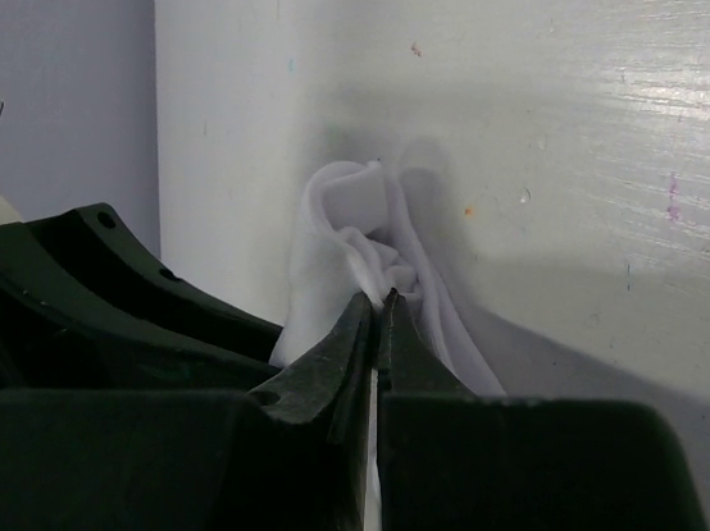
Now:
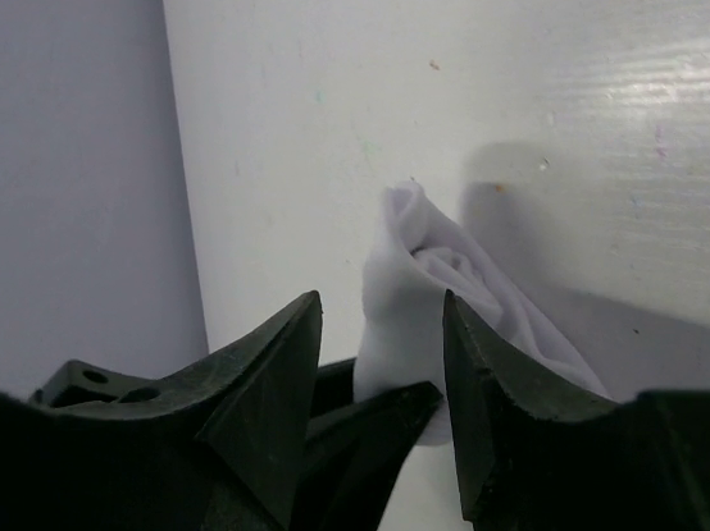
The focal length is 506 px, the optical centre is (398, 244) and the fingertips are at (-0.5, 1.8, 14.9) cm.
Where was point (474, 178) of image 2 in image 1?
[442, 191]
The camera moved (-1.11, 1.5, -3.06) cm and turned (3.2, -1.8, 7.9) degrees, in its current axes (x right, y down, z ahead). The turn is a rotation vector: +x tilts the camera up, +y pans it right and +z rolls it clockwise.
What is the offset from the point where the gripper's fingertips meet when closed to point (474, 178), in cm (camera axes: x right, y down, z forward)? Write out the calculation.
Same point in image 1: (442, 191)
Lens distortion: small
Corrected for the turn = (442, 191) rotated by (-3.2, 1.8, -7.9) degrees = (452, 213)
Parallax in y = 213 - 178 = 35 px
Pixels from centre = 213 - 244 = -31 px
Depth = (focal length × move down - pixels from centre × move ahead) / parallax = (506 × 1.5 - (-31) × (-3.06)) / 35 = (759 - 94.86) / 35 = 664.14 / 35 = 19.0 cm
Right of the camera = (x - centre x) × depth / focal length = (474 - 398) × 19.0 / 506 = 2.9 cm
Down from the camera = (y - centre y) × depth / focal length = (178 - 244) × 19.0 / 506 = -2.5 cm
Offset = (right, down, depth) - fingertips = (2.9, -2.5, 19.0) - (-0.5, 1.8, 14.9) = (3.4, -4.3, 4.1) cm
If I closed now, would that point be between the fingertips? no
